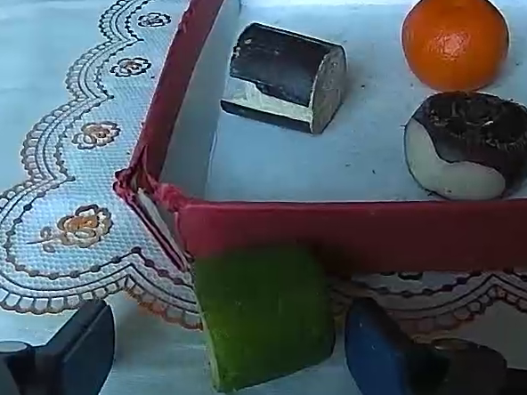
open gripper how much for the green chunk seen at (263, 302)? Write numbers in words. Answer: Twenty-eight millimetres.
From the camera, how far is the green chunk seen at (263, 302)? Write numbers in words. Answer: One hundred forty-five millimetres.
